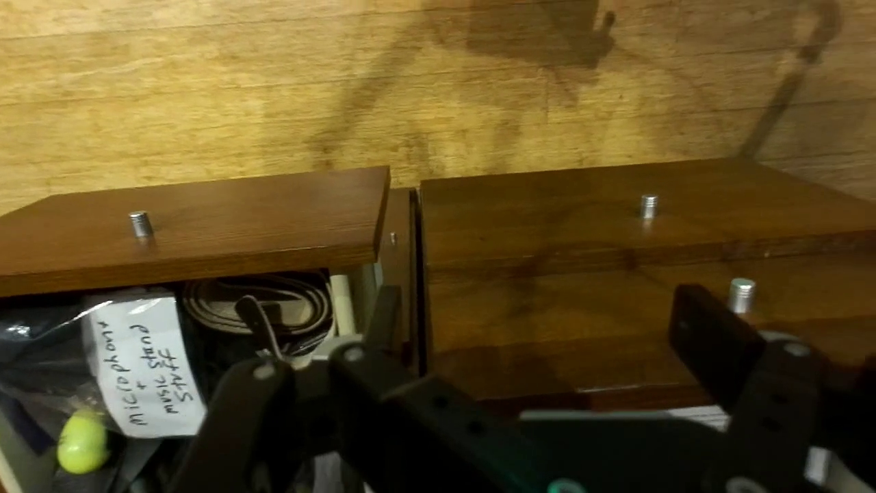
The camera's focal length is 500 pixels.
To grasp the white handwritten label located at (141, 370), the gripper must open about 2.9 in.
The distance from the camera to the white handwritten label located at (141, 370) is 15.1 in.
